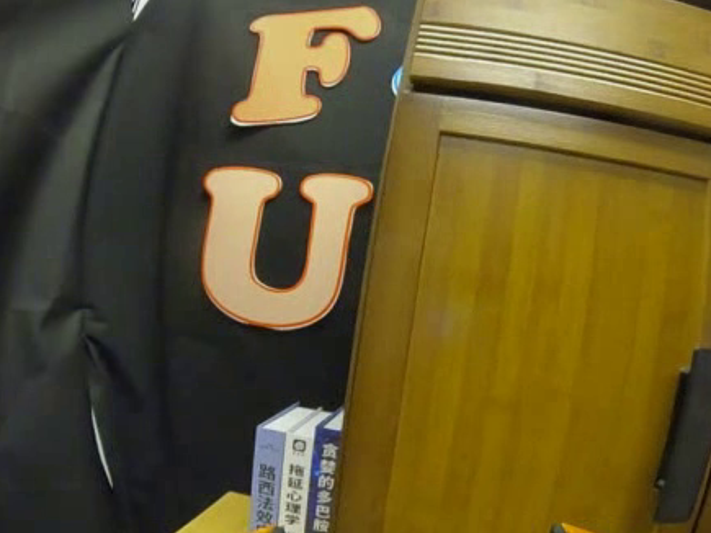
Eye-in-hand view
**depth of the spot at (x=674, y=244)**
31.1 cm

**In this picture, how far from the camera is the spot at (x=509, y=206)?**
33.0 cm

**Which is at a greater distance from the camera, the spot at (x=532, y=56) or the spot at (x=141, y=409)?**
the spot at (x=141, y=409)

**I wonder if the spot at (x=213, y=94) is further away from the camera than the spot at (x=567, y=182).**
yes

**Where along the depth axis is the spot at (x=335, y=327), counting from the camera?**
88.7 cm

